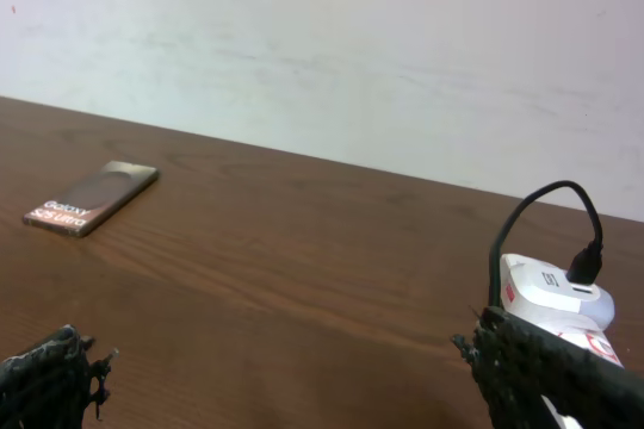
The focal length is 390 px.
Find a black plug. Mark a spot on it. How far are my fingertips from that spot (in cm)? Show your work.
Where the fingertips would meet: pixel (267, 354), depth: about 9.5 cm
Black plug: pixel (586, 263), depth: about 29.2 cm
Forward = object depth - fingertip depth = 29.2 - 9.5 = 19.7 cm
Right of the fingertips: about 24.2 cm
Down from the fingertips: about 0.4 cm
Straight-line distance = sqrt(forward^2 + right^2 + down^2) = sqrt(19.7^2 + 24.2^2 + 0.4^2) = 31.2 cm
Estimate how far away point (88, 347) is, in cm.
28.4
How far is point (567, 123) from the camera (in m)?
0.489
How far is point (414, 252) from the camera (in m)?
0.422
